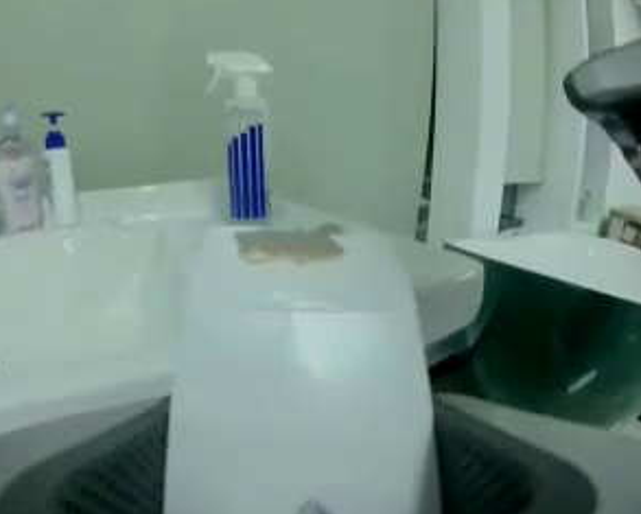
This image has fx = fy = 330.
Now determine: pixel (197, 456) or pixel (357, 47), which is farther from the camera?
pixel (357, 47)

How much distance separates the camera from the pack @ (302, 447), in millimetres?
74

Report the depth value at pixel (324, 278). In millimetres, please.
98

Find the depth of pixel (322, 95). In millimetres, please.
890

